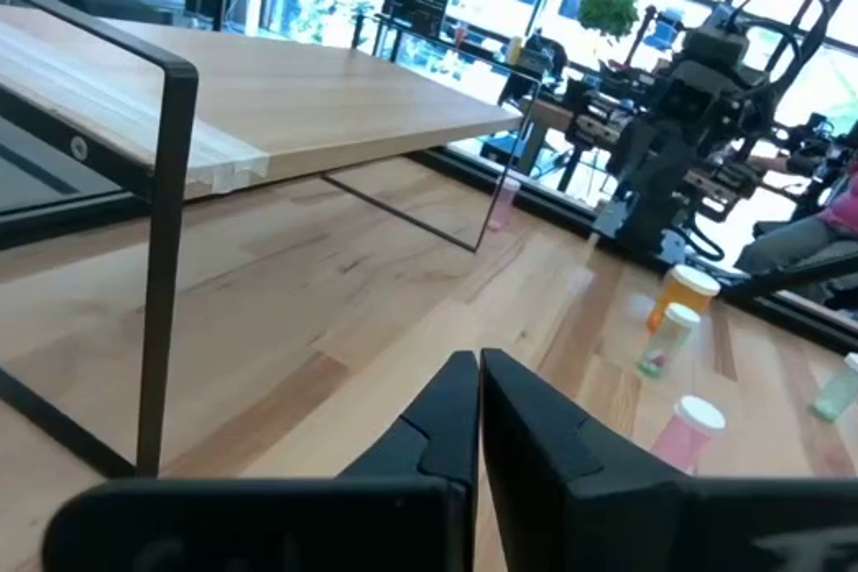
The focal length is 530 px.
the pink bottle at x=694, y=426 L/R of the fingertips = right
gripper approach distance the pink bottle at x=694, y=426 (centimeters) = 16.2
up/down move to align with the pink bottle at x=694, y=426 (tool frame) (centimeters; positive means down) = 12.7
